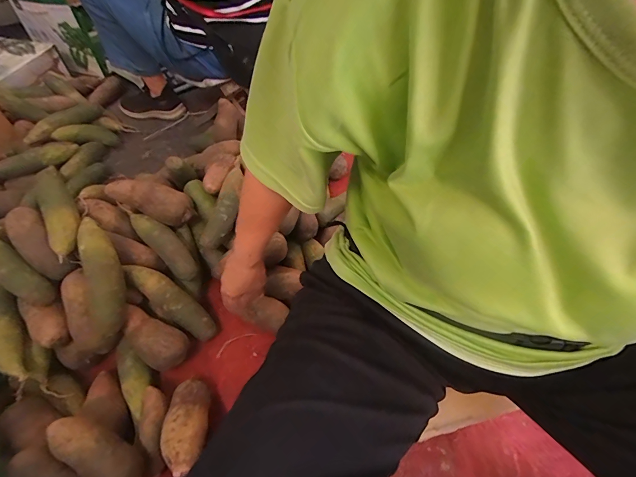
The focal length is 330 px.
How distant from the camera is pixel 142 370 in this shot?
615 millimetres

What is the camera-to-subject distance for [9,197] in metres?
0.863

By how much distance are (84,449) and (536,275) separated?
0.594m

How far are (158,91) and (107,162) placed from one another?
332 mm

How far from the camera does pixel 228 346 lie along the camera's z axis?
67.3 centimetres

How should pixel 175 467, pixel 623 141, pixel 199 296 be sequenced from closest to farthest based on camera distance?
pixel 623 141, pixel 175 467, pixel 199 296

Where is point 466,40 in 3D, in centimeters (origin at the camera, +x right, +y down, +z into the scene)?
(6.9, -9.3, 15.6)

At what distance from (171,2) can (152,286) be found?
730 mm

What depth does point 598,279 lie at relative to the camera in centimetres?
20.7

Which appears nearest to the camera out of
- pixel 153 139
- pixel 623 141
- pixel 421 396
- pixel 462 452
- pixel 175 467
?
pixel 623 141

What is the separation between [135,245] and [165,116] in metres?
0.718

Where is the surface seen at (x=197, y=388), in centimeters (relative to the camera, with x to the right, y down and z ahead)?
(-21.1, 26.4, 58.6)

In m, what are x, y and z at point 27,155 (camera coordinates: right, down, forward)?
(-0.801, -0.229, 0.919)

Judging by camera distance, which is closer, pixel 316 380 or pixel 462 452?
pixel 316 380

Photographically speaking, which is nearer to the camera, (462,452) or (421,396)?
(421,396)

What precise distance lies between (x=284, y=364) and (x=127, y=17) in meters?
0.982

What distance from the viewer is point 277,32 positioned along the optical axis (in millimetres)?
224

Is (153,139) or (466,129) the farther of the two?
(153,139)

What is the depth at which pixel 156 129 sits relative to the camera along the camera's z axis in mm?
1176

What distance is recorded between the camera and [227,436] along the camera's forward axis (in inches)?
10.45

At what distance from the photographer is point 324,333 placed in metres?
0.332

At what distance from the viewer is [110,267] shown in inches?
23.45

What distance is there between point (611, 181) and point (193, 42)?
97.6cm
